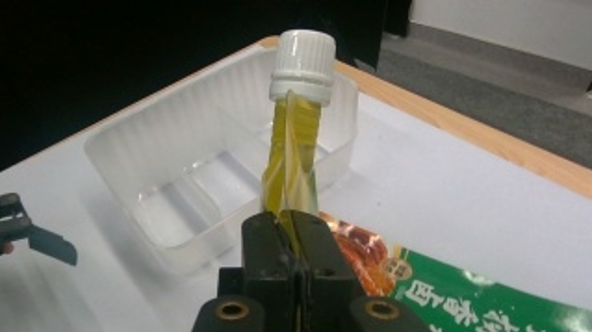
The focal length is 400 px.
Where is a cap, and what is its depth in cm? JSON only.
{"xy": [303, 75], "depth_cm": 13.5}
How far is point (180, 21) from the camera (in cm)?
136.5
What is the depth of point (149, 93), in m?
1.473
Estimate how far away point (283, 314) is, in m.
0.080
